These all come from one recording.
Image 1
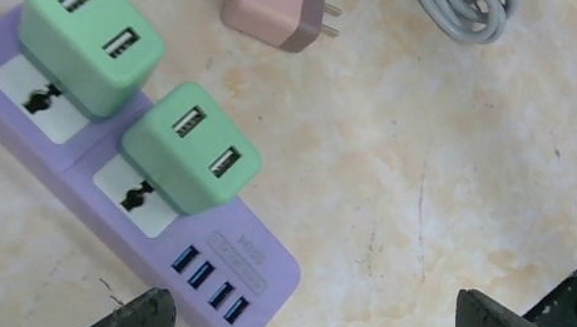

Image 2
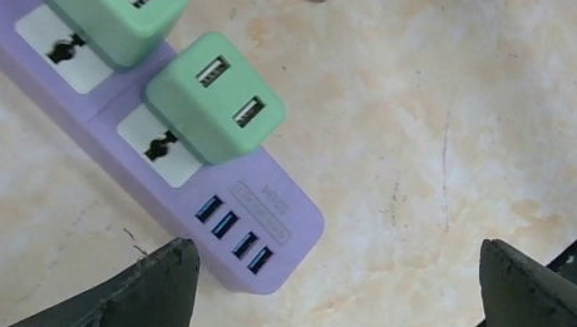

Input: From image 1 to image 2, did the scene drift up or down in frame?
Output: Up.
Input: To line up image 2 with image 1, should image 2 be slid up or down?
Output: Down.
